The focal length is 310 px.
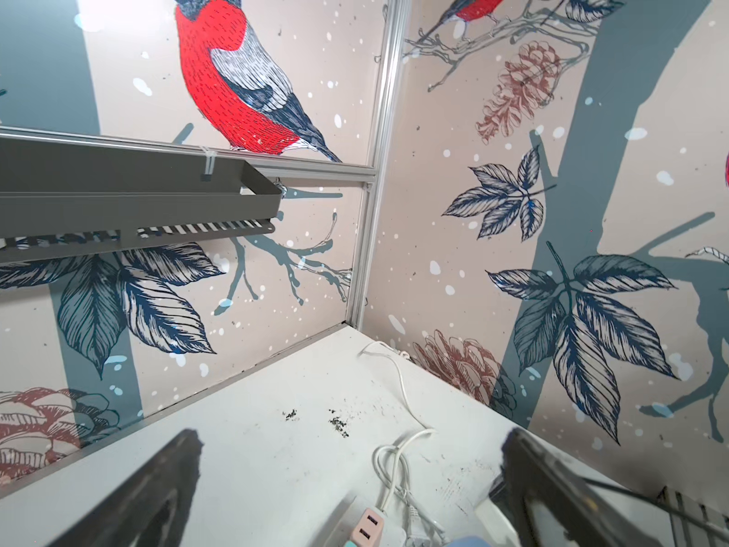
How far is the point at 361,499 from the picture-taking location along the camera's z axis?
43.2cm

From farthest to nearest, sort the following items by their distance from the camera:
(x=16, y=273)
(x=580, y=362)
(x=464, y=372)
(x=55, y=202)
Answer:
1. (x=464, y=372)
2. (x=580, y=362)
3. (x=16, y=273)
4. (x=55, y=202)

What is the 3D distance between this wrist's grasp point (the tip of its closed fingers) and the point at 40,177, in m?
0.450

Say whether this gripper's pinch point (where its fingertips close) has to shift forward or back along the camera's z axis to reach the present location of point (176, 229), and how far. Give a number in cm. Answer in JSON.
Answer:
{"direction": "forward", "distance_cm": 26.5}

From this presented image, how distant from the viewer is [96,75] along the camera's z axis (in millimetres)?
371

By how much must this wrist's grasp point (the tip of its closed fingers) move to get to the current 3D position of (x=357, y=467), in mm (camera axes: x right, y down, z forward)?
(-7, 246, 414)

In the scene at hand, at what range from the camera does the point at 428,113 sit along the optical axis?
2.322ft

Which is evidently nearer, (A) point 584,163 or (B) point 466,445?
(A) point 584,163

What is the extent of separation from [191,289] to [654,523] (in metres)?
0.850

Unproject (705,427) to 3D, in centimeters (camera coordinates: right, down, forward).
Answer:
(55.5, 23.5, 53.5)

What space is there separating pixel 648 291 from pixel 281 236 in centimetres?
68.1

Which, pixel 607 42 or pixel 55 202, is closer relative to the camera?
pixel 55 202

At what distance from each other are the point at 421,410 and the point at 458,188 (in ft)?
1.483

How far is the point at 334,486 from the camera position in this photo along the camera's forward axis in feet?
1.558

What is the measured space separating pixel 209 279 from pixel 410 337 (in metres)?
0.534

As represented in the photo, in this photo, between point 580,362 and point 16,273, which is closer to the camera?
point 16,273

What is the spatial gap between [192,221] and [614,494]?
2.539 feet

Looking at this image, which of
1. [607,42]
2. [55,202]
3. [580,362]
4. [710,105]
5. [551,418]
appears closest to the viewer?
[55,202]

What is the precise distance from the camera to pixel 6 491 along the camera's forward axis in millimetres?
397

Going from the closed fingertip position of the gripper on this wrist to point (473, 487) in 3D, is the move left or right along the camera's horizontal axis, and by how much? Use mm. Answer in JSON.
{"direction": "right", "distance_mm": 180}

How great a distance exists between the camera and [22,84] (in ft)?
1.065

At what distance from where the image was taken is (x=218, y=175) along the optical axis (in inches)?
18.68

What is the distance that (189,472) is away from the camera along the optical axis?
0.089 meters

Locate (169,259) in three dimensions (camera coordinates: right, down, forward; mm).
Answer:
(-334, -24, 507)

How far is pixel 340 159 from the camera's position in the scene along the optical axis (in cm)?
74.0

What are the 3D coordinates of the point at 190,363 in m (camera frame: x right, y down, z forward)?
(-0.342, 0.163, 0.588)

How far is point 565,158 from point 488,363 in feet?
1.413
